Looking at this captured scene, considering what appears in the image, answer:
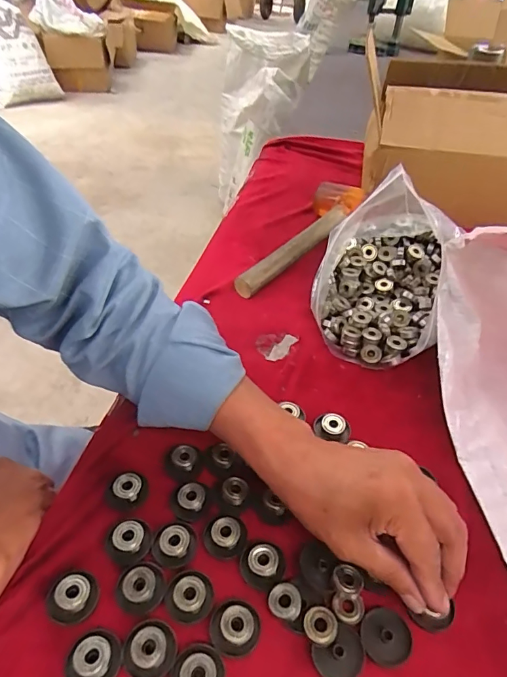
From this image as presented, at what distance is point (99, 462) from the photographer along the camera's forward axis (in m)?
0.379

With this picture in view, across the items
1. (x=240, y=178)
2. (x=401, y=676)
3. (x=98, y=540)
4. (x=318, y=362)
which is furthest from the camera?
(x=240, y=178)

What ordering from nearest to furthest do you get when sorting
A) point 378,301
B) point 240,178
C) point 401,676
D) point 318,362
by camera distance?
1. point 401,676
2. point 318,362
3. point 378,301
4. point 240,178

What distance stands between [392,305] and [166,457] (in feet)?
1.036

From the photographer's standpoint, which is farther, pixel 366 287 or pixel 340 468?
pixel 366 287

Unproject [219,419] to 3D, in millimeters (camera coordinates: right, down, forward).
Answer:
(-26, 60, 336)

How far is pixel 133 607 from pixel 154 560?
3.1cm

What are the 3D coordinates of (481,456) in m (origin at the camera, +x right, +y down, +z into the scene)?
(0.197, 0.102, 0.391)

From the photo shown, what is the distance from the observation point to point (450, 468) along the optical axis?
1.279ft

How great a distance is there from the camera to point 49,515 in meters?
0.346

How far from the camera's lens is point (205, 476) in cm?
37.4

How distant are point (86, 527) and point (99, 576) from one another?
38 millimetres

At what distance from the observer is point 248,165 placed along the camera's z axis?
5.203ft

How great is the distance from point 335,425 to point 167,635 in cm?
20.8

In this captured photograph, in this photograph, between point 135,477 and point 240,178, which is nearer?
point 135,477

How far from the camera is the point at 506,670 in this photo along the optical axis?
282mm

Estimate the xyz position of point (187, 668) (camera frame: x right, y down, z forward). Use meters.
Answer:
(-0.040, 0.199, 0.273)

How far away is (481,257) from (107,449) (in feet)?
1.411

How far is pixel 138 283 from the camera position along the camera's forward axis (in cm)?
37.1

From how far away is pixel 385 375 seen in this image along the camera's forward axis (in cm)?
46.7

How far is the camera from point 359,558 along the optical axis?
0.292 metres

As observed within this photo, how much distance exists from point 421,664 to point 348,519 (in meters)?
0.103
